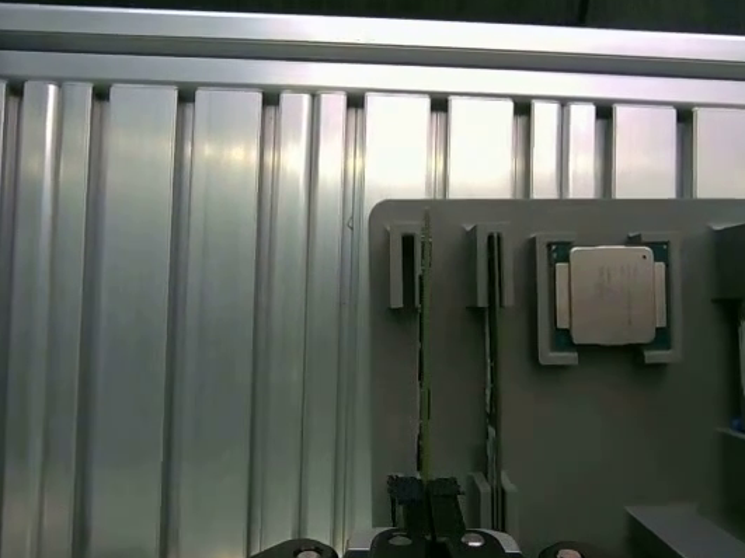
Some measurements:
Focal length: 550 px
If a pan meant to centre the square silver processor chip located at column 612, row 278 went the wrong way, which edge of the view would the square silver processor chip located at column 612, row 278 drift toward, left or right?
Options: right | left
right
Suppose the square silver processor chip located at column 612, row 278 gets flicked horizontally so it leaves the picture as soon as possible. Does it go right or left?
Options: left | right
right
